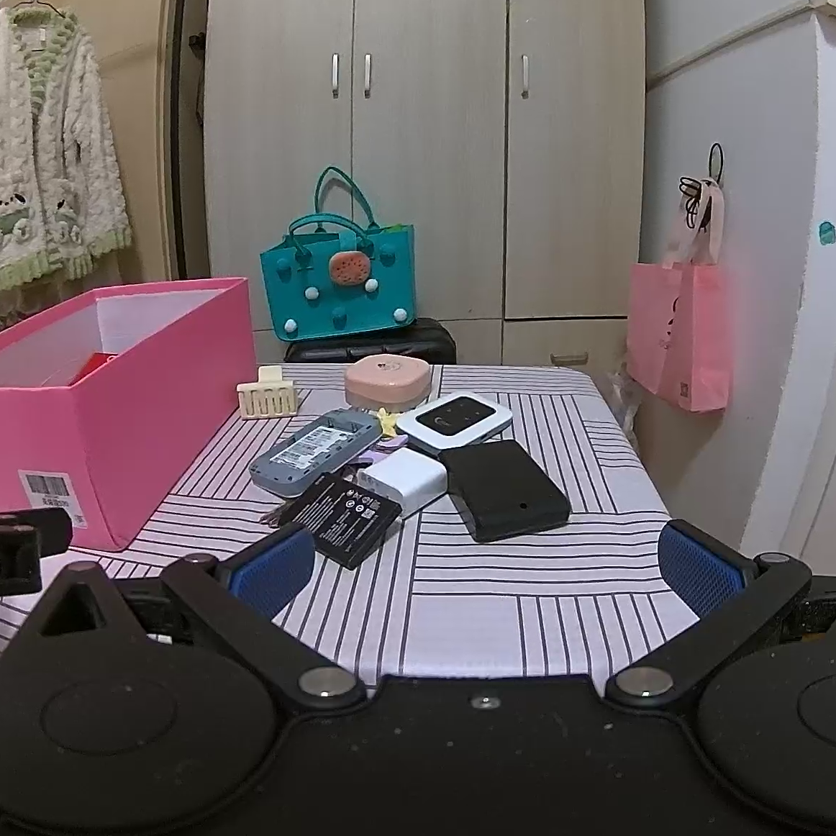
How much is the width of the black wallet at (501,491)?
~6.3 centimetres.
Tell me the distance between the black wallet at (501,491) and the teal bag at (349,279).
~80.0 centimetres.
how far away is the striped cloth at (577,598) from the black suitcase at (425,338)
~89.5 centimetres.
